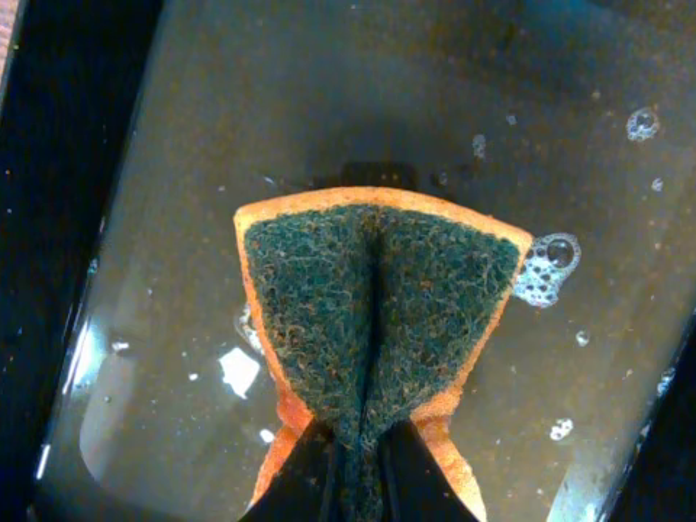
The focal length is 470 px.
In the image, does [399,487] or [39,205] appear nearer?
[399,487]

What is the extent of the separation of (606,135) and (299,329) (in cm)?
10.1

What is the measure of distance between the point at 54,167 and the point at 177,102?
3.6 cm

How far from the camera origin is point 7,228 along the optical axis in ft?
0.341

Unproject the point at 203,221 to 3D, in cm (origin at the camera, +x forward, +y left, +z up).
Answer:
(13.4, 4.1, 1.1)

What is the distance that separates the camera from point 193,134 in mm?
131

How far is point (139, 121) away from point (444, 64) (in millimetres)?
85

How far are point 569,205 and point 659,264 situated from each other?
0.032 metres

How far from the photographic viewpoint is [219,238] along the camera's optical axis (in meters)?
0.135

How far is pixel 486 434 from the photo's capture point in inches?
5.55

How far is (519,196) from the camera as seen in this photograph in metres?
0.130

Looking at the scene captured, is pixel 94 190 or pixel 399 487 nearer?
pixel 399 487

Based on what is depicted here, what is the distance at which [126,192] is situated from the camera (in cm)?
13.4

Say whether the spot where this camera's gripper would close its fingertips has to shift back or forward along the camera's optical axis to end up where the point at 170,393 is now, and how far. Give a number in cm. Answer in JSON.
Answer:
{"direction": "forward", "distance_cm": 4.7}

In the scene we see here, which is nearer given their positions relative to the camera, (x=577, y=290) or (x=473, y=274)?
(x=473, y=274)

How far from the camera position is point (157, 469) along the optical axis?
14.5 centimetres

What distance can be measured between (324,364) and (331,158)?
0.064 meters

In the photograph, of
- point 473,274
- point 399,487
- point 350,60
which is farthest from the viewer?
point 350,60

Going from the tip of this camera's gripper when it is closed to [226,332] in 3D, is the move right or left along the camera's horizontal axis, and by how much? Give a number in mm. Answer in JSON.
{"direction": "left", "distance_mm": 37}

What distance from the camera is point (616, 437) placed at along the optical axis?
139 mm

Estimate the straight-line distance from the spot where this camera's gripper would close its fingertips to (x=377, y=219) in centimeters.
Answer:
4.3

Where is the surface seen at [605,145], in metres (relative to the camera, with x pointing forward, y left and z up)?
(0.128, -0.071, 0.032)

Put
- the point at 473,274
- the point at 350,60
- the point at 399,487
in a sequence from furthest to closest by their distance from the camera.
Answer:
the point at 350,60 > the point at 473,274 > the point at 399,487

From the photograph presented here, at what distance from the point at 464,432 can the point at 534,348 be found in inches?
1.30

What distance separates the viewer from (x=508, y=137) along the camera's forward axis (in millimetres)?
128

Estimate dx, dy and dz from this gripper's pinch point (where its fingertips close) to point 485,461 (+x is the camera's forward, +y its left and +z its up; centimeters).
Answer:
(4.7, -4.1, -2.7)

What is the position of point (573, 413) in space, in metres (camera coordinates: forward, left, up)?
(0.139, -0.068, -0.046)
